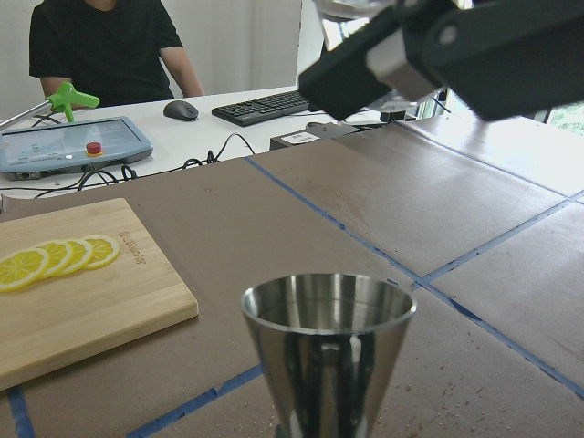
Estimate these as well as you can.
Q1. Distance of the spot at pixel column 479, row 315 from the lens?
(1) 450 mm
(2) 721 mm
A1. 1

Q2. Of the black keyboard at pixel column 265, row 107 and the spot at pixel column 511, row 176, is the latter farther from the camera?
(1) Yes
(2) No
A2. 2

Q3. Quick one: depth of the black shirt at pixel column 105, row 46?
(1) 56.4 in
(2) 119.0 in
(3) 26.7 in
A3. 1

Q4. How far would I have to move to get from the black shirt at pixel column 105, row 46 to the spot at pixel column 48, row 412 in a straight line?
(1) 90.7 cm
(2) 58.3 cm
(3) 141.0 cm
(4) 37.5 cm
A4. 3

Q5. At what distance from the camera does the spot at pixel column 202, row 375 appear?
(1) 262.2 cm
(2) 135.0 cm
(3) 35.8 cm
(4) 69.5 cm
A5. 3

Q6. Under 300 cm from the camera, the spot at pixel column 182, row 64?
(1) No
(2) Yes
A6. 2

